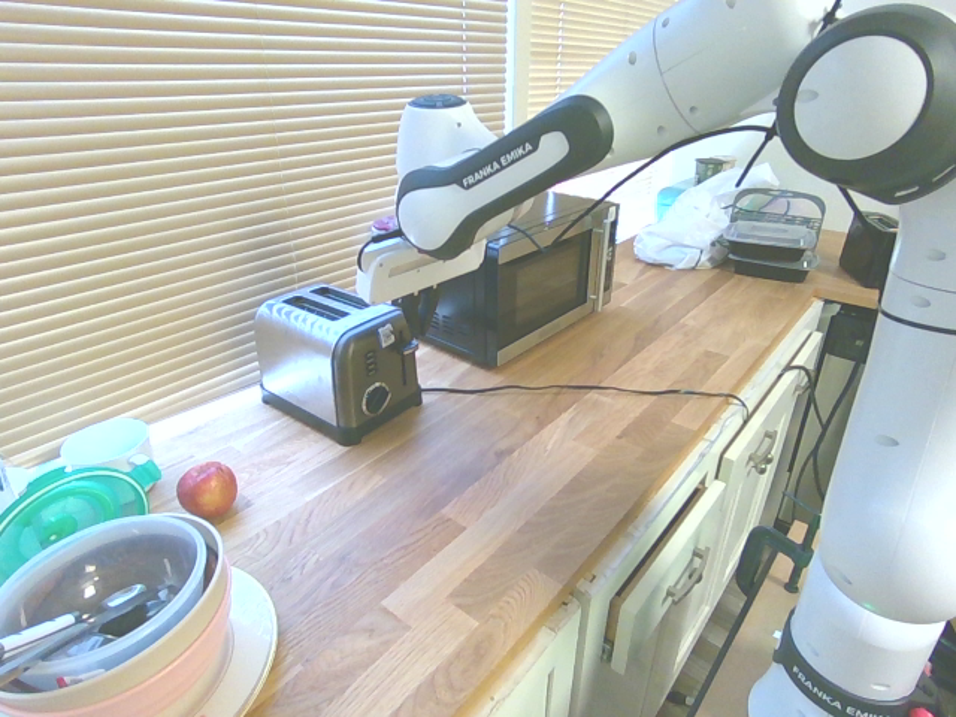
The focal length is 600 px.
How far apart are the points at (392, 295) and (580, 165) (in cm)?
35.7
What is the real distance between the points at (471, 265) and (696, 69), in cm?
45.9
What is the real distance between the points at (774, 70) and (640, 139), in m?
0.109
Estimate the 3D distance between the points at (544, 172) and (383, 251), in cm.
28.6
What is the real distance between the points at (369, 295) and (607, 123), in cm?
38.7
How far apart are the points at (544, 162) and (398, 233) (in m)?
0.283
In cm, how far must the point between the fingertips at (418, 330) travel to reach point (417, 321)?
3.4
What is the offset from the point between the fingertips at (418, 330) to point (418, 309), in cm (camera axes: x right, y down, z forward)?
0.4, -2.8, -4.6
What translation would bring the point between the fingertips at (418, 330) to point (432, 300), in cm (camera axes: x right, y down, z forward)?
2.3, -4.2, -3.8
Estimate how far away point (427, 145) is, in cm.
68.7
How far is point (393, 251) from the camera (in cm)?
76.7
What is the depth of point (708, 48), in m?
0.456
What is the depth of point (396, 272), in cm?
79.2
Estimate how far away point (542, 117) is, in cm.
52.4
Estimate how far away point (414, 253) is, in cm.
78.9
